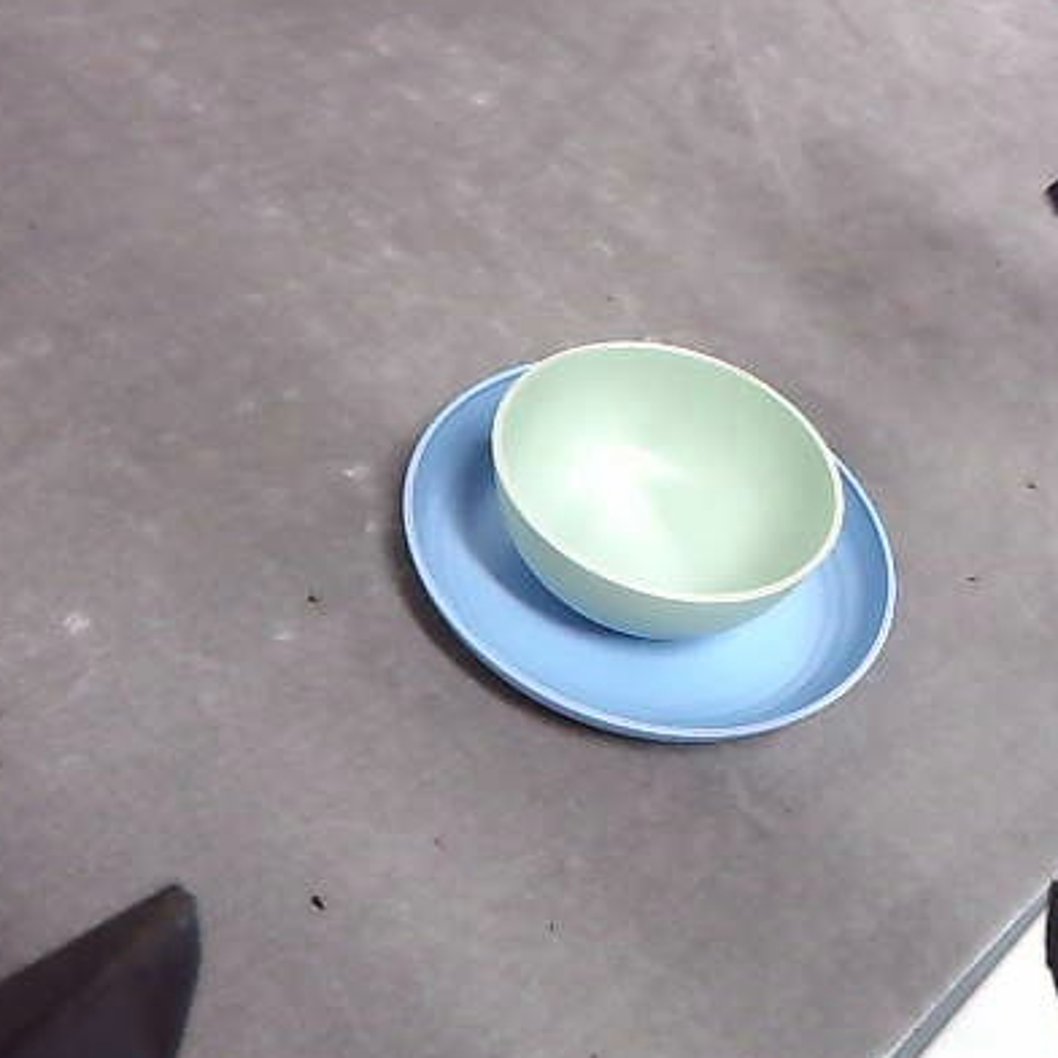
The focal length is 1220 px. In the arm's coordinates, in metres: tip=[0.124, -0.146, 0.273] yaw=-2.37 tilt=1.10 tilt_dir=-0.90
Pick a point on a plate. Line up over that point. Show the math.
Plate: pixel (811, 646)
Where the gripper would land: below the image
Gap right in the image ≈ 0.118 m
Gap up in the image ≈ 0.256 m
Image right, in the arm's axes = (cos(yaw), sin(yaw)) = (cos(-2.37), sin(-2.37)) = (-0.717, -0.697)
Image up, in the arm's axes = (-sin(yaw), cos(yaw)) = (0.697, -0.717)
Move = gap right × image right + gap up × image up = 0.118 × (-0.717, -0.697) + 0.256 × (0.697, -0.717) = (0.094, -0.266) m
Goal = tip + move = (0.124, -0.146) + (0.094, -0.266) = (0.218, -0.412) m
Length of the move = √(0.094² + (-0.266)²) = 0.282 m
Lined up before the move (within 0.02 m)? 0.282 ≥ 0.02, so no
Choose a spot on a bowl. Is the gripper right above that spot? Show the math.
Bowl: pixel (667, 484)
Where the gripper would land: below the image
Gap right in the image ≈ 0.060 m
Gap up in the image ≈ 0.330 m
Image right, in the arm's axes = (cos(yaw), sin(yaw)) = (cos(-2.37), sin(-2.37)) = (-0.717, -0.697)
Image up, in the arm's axes = (-sin(yaw), cos(yaw)) = (0.697, -0.717)
Move = gap right × image right + gap up × image up = 0.060 × (-0.717, -0.697) + 0.330 × (0.697, -0.717) = (0.187, -0.278) m
Goal = tip + move = (0.124, -0.146) + (0.187, -0.278) = (0.311, -0.424) m
Length of the move = √(0.187² + (-0.278)²) = 0.335 m
Lined up (within 0.02 m)? 0.335 ≥ 0.02, so no
